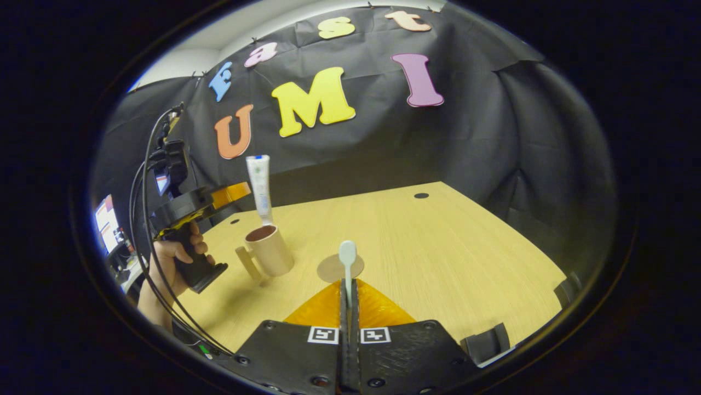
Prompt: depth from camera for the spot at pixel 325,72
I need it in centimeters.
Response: 53.8 cm

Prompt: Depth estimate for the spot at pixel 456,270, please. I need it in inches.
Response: 8.9 in

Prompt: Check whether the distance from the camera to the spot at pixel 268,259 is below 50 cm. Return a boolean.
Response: true

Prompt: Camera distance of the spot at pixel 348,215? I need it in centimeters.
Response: 55.1 cm

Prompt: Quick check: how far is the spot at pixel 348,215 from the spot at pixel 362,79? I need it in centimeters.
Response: 60.0 cm

